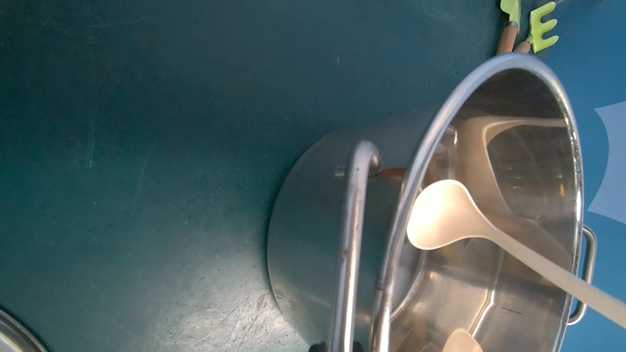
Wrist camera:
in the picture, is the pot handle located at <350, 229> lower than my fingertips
No.
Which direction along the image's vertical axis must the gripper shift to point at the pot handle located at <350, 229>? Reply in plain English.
Move up in the image.
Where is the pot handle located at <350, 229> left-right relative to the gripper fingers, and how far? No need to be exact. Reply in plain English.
Approximately 3 mm right.
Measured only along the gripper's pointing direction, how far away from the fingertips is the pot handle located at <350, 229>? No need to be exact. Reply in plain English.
Roughly 8 mm.
